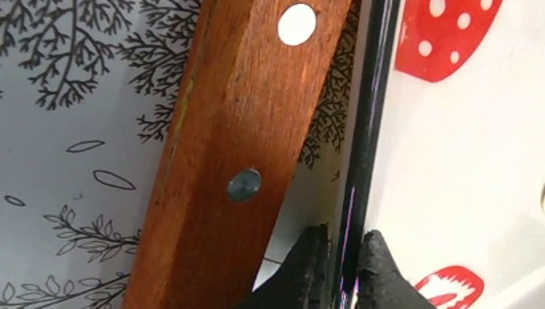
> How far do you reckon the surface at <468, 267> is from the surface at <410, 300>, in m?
0.127
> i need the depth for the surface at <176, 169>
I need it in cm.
10.2
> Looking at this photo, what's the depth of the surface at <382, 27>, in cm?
10.0
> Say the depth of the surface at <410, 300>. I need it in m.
0.091
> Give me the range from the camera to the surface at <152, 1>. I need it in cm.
9.3
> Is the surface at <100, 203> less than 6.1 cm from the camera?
no
